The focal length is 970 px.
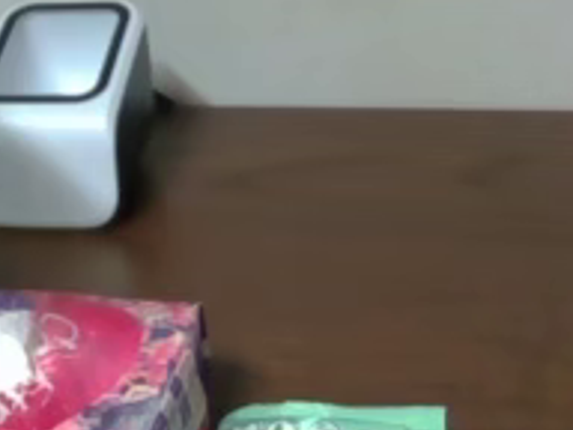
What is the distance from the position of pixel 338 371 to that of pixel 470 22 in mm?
270

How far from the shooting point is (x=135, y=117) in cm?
51.4

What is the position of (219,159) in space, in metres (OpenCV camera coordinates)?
(-0.039, -0.032, 0.563)

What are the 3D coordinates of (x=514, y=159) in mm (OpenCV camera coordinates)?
(126, -30, 543)

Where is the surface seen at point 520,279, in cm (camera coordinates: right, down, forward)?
(10.5, 2.9, 43.9)

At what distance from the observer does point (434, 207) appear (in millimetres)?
501

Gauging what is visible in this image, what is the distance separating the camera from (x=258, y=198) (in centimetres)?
52.0

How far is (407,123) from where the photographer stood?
0.590 meters

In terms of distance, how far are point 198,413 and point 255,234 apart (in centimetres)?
17.0

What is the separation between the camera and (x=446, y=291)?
435 mm

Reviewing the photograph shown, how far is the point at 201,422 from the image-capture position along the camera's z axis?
12.80 inches

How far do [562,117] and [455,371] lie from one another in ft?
0.831

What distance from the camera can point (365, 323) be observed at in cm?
41.5

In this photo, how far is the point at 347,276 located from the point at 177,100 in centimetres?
23.2

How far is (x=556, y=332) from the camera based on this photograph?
0.404 meters

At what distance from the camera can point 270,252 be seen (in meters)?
0.471

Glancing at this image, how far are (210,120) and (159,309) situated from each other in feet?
0.938
